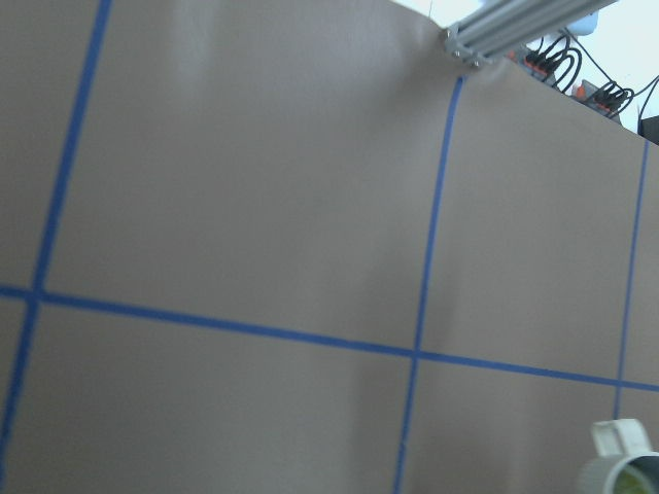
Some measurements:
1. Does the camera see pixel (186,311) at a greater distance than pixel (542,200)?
Nope.
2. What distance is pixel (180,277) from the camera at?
Approximately 0.460 m.
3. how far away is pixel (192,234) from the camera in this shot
Approximately 0.465 m.
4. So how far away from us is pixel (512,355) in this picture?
Approximately 0.647 m.
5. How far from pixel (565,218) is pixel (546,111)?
Approximately 0.157 m.
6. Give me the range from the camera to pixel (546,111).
Approximately 0.681 m.
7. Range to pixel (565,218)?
Approximately 0.698 m.
